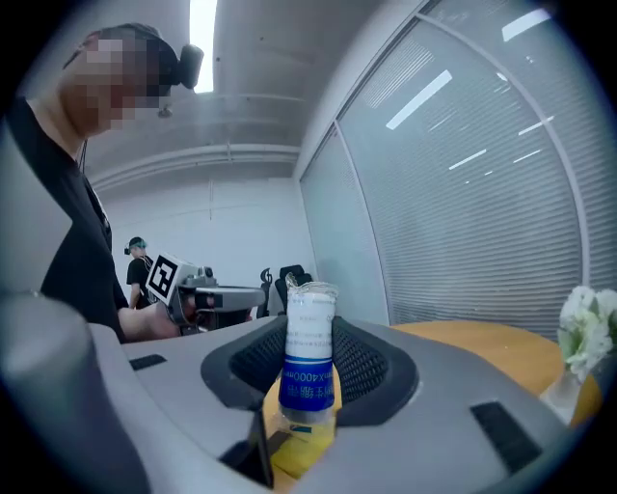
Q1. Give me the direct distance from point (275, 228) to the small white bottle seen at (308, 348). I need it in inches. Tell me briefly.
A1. The distance of point (275, 228) from the small white bottle seen at (308, 348) is about 82.7in.

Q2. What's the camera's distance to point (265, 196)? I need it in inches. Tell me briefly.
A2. Seen from the camera, point (265, 196) lies at a depth of 83.7in.

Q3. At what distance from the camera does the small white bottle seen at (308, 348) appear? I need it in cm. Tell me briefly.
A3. In camera coordinates, the small white bottle seen at (308, 348) has a depth of 8.1cm.

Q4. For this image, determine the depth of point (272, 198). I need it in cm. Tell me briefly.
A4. In camera coordinates, point (272, 198) has a depth of 215.4cm.

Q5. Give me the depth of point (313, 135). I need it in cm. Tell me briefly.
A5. Point (313, 135) appears at a camera distance of 150.0cm.

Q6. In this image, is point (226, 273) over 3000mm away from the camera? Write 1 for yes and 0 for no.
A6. 0

